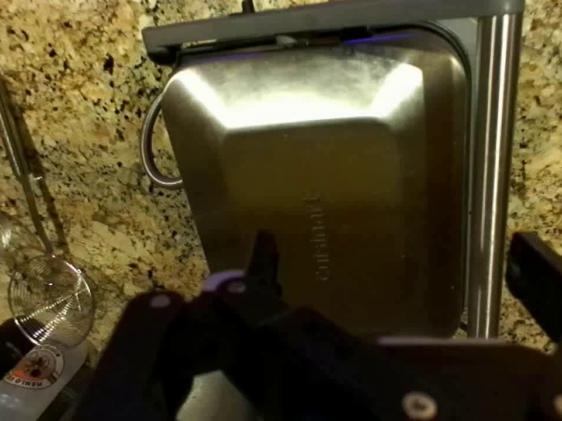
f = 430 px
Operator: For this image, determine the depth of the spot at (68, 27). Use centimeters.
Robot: 47.4 centimeters
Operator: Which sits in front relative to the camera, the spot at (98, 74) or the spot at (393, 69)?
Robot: The spot at (393, 69)
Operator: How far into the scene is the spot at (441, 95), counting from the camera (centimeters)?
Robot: 27.8 centimeters
